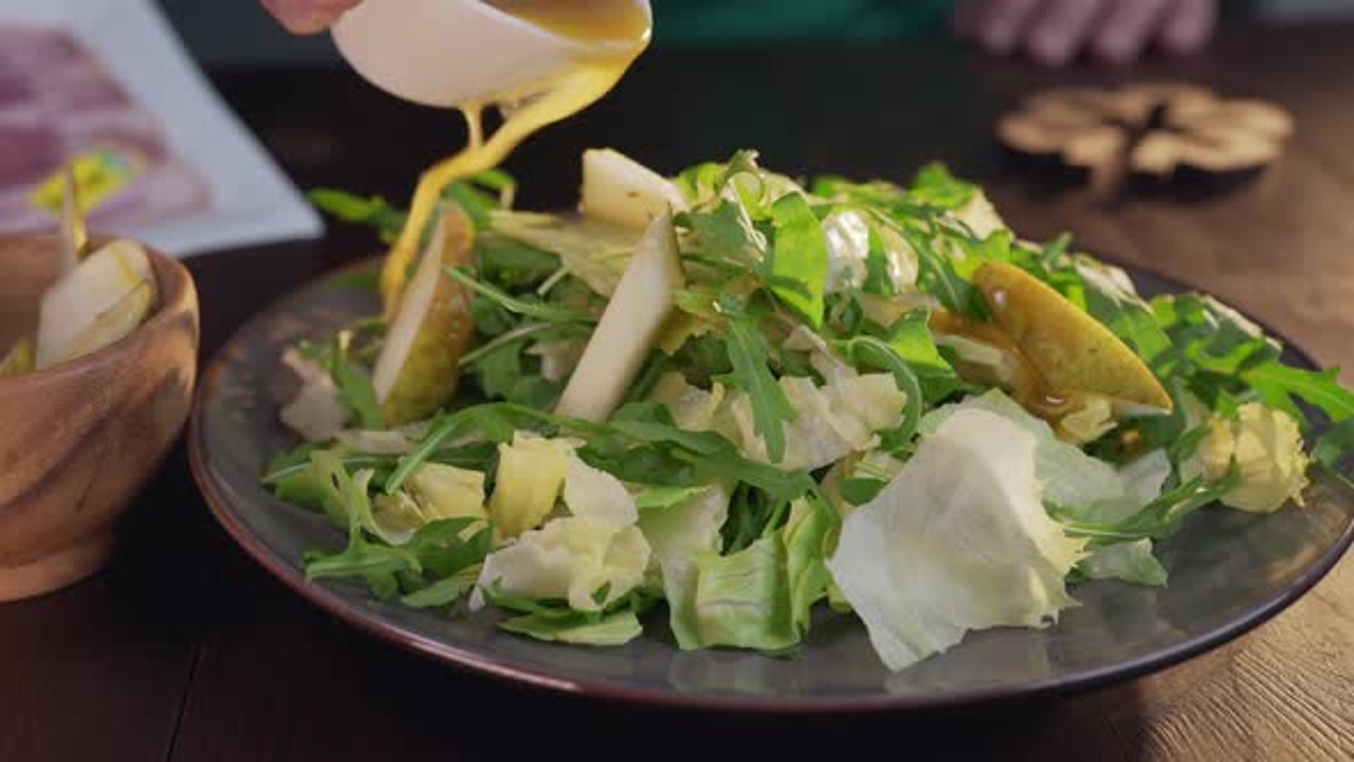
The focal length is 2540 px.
The camera sees the arugula leaf at [1155, 512] at a depth of 61.7cm.
The physical width of the pear slice at [428, 327] comes out to 2.1cm.
The pear slice at [428, 327] and the green leafy vegetable at [758, 382] sit about 11.2cm from each other.
The estimated distance from the chopped cabbage at [955, 542] to the arugula leaf at [1155, 512] is 5.9cm.
Measured across, the chopped cabbage at [955, 542] comes to 6.0cm.
